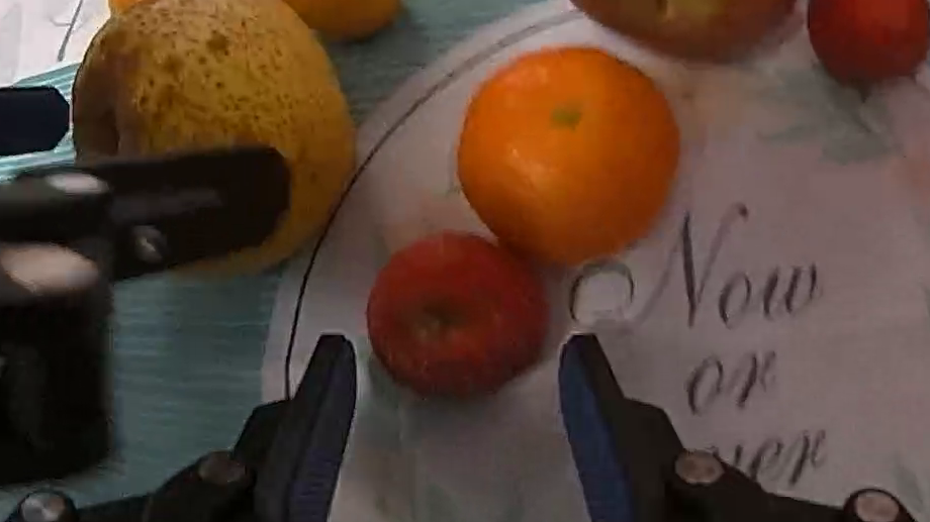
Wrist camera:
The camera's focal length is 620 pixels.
What distance separates the small red apple at x=456, y=313 from the camera? No need to be exact. Reply in plain English.
Answer: I'd estimate 0.11 meters.
Ignore everything else; how wide is the small red apple at x=456, y=313? No need to be exact. Reply in plain English.
Answer: It's about 0.04 meters across.
